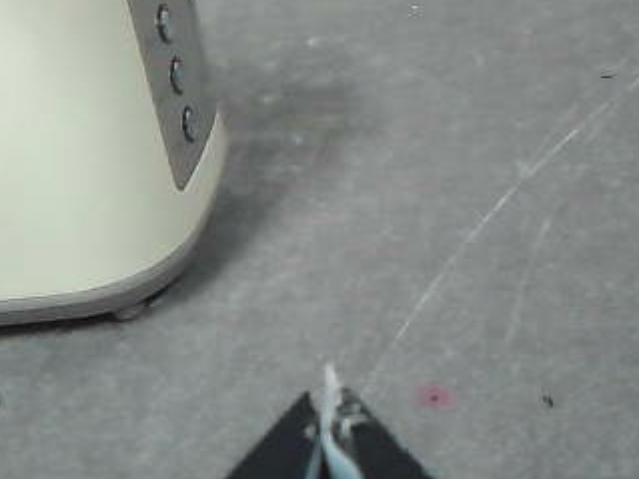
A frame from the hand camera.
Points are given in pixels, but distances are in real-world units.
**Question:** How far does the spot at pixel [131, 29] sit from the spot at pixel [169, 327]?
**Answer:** Roughly 0.115 m.

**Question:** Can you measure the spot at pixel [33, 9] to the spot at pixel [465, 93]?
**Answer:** Roughly 0.268 m.

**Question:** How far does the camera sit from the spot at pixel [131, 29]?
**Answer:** Roughly 0.312 m.

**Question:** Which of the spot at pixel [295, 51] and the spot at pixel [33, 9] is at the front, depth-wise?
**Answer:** The spot at pixel [33, 9].

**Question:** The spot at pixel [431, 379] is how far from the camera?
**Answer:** Roughly 0.311 m.

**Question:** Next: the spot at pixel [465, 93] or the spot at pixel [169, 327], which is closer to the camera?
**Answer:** The spot at pixel [169, 327].

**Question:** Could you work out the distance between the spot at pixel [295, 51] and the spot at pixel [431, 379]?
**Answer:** Roughly 0.316 m.

